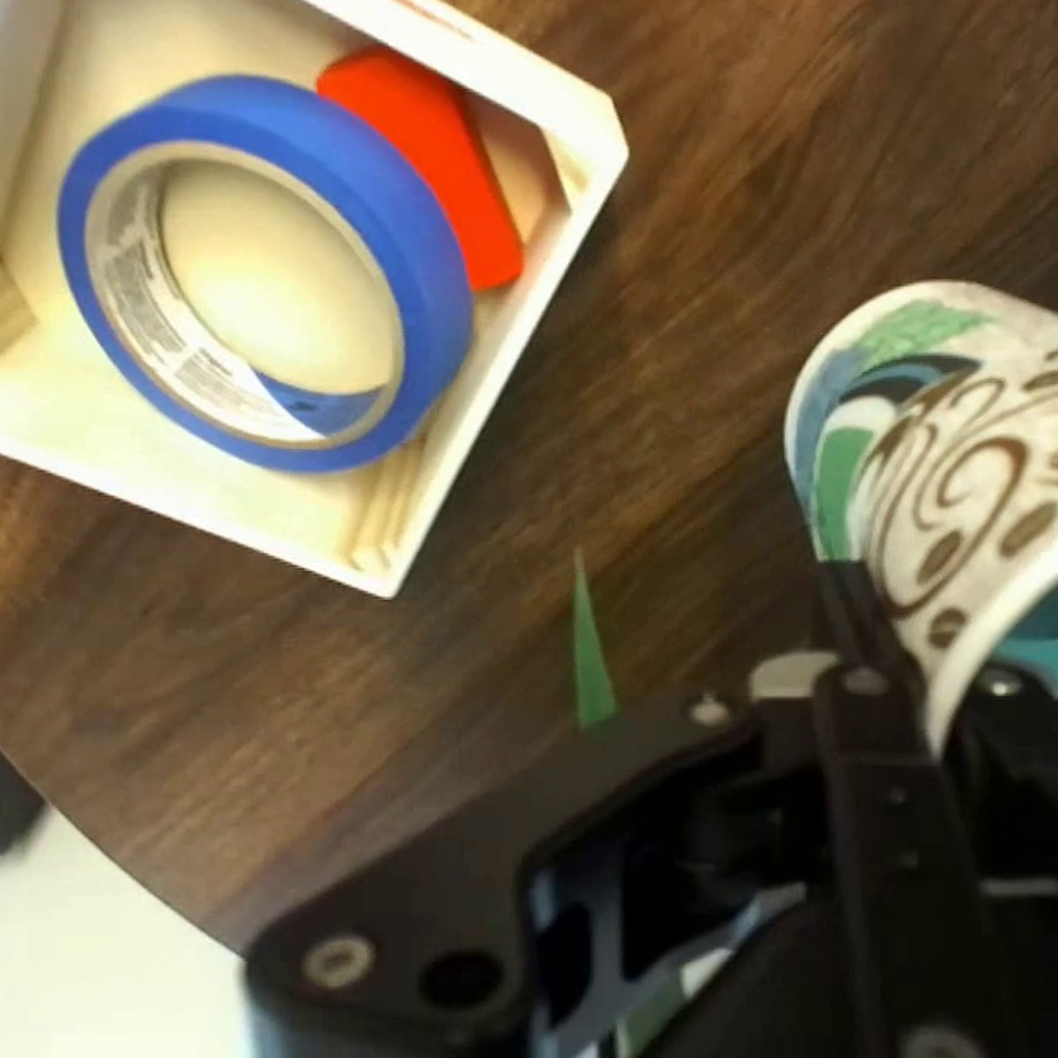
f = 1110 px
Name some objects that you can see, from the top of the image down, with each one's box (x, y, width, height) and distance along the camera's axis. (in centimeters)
red plastic object: [316, 47, 208, 244], 25.7 cm
blue tape roll: [57, 75, 416, 397], 27.7 cm

